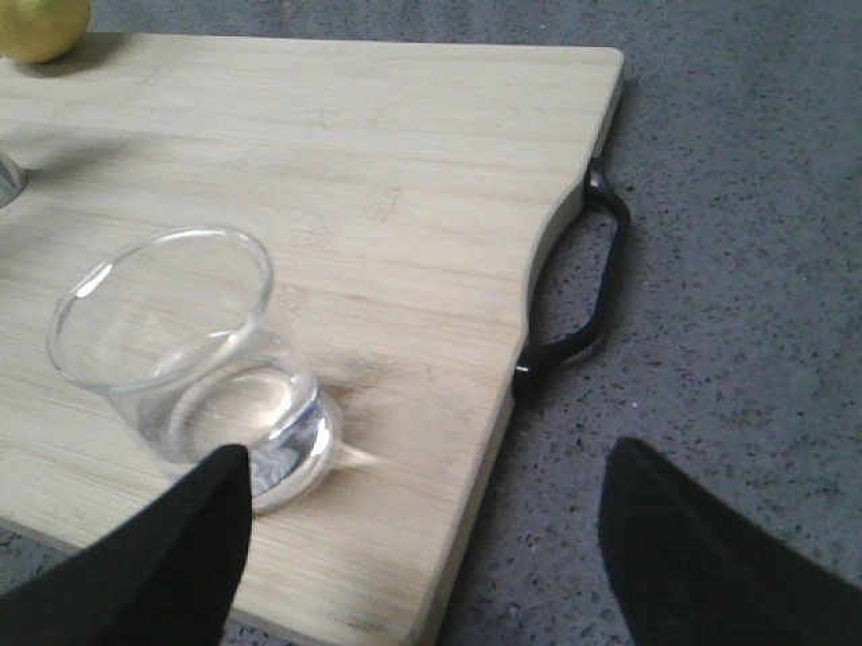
**Question:** To get the lemon @ (41,30) out of the picture by the longest sideways route, do I slide it right or left?
**Answer:** right

**Question:** Is this statement false or true: the lemon @ (41,30) is not to the left of the black handle @ (540,360)?
**Answer:** false

**Question:** If the picture were flipped upside down, would the lemon @ (41,30) be below the black handle @ (540,360)?
**Answer:** yes

**Question:** If the camera focused exactly on the black handle @ (540,360), would the lemon @ (41,30) be blurred because it lies behind the focus or in front of the focus?
**Answer:** behind the focus

